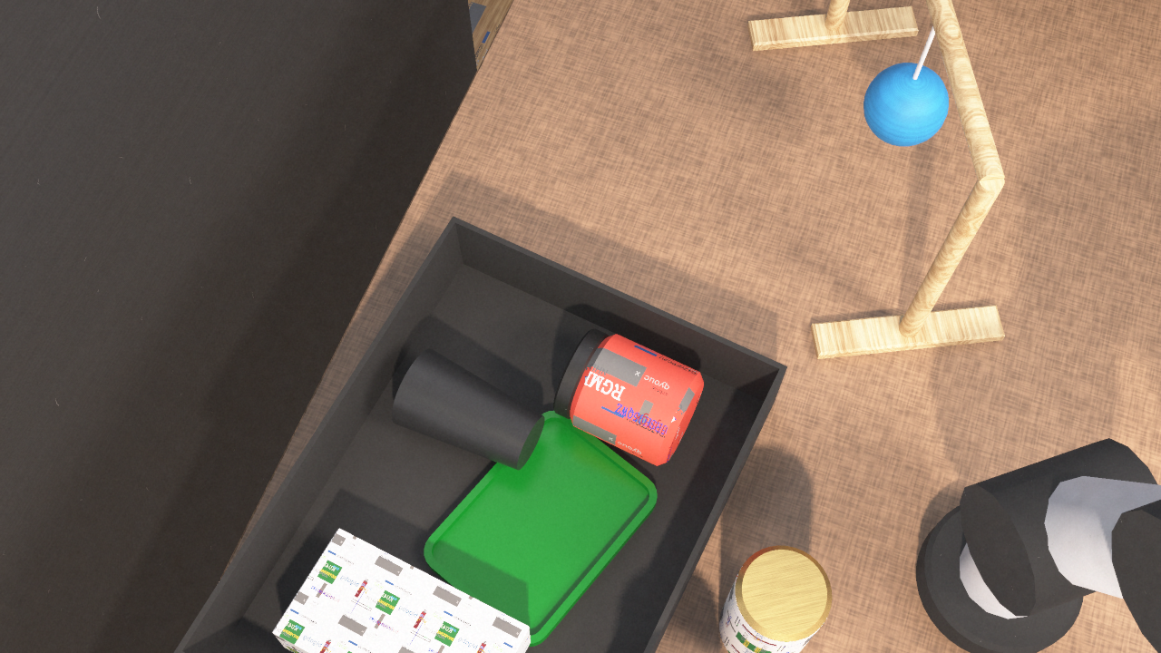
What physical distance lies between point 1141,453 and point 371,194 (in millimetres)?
1039

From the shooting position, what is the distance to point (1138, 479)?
0.783 metres

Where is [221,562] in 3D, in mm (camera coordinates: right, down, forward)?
(-464, 305, 1587)

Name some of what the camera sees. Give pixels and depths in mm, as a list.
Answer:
- can (775, 602): 832 mm
- jar (628, 395): 940 mm

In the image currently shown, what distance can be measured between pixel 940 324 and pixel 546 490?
0.363m

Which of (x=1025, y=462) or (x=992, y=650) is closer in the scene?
(x=992, y=650)

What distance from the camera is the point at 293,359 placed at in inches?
62.82

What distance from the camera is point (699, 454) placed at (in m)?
1.002

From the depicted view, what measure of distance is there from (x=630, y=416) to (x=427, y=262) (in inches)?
8.31

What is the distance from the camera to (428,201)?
43.69 inches

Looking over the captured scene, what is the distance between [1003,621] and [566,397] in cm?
36.7

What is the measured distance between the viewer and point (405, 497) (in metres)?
0.988

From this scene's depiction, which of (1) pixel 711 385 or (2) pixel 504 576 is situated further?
(1) pixel 711 385

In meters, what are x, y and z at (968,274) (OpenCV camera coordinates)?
(0.340, -0.046, 1.075)

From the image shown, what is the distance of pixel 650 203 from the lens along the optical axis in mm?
1108

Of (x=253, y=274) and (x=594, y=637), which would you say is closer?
(x=594, y=637)

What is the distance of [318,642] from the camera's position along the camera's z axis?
88.5 cm

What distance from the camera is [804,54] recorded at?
1.177 metres
